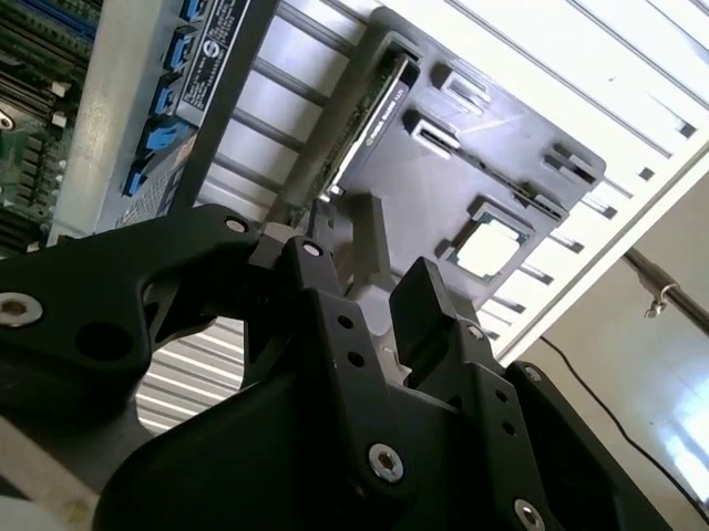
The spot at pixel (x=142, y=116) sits 17.5 centimeters from the camera.
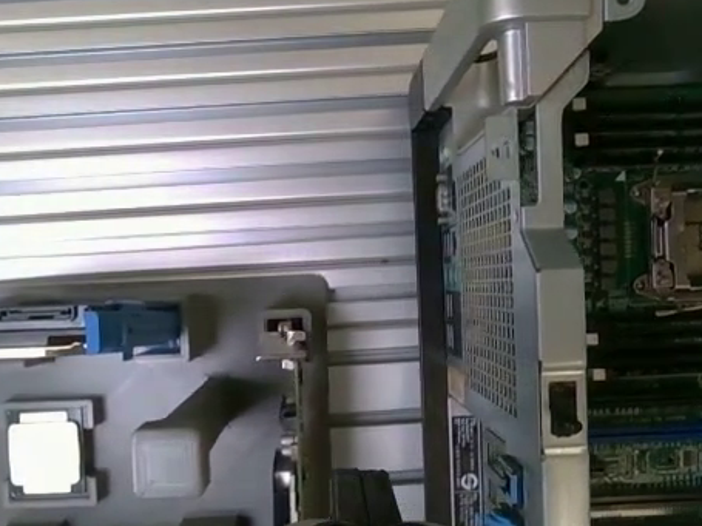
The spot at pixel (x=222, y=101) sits 38.5 centimeters from the camera.
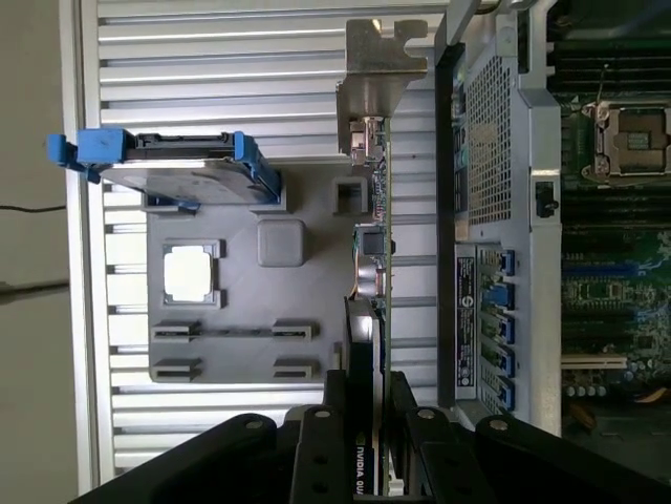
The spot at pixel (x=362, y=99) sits 14.3 centimeters from the camera.
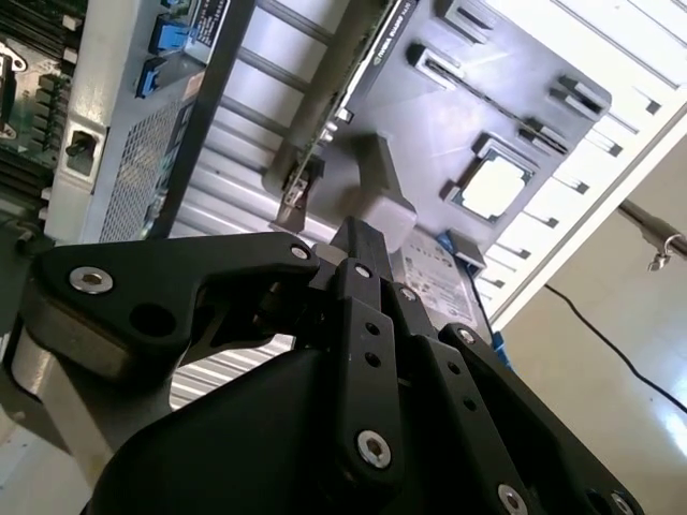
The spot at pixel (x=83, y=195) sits 19.6 centimeters from the camera.
